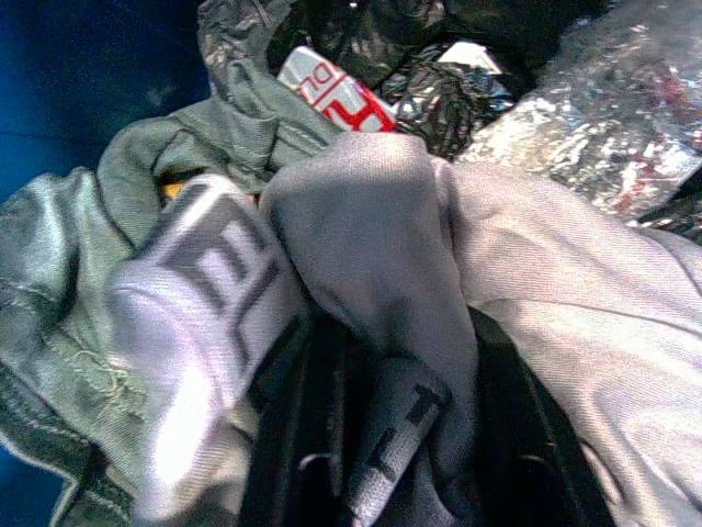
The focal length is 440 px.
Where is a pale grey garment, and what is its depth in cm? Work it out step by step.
Location: (208, 296)
Endpoints: (125, 360), (281, 342)
Apparent size = √((281 - 125)² + (360 - 342)²) = 157 px
Real size ≈ 2.9 cm
Depth = focal length · real size / apparent size = 440 · 2.9 / 157 = 8.1 cm
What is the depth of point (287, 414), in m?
0.074
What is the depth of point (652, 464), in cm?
8.1
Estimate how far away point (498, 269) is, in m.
0.110
